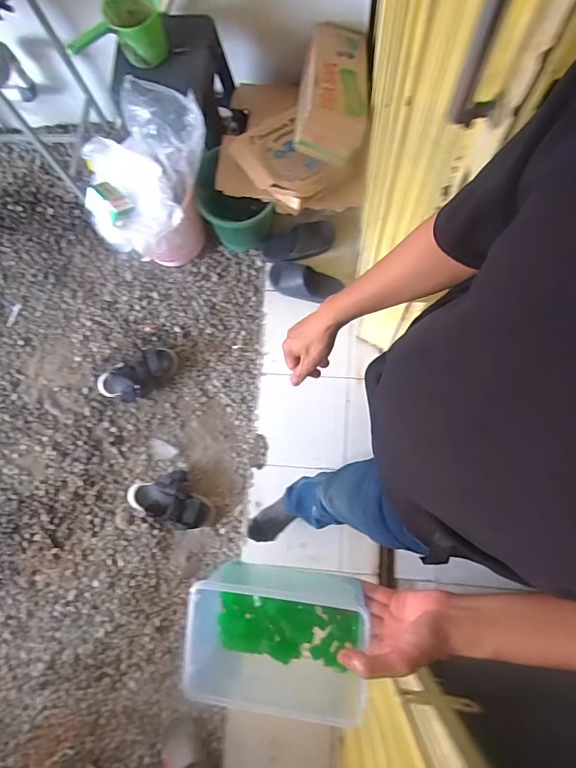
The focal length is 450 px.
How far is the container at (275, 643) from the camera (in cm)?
52.7
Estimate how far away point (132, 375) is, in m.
1.446
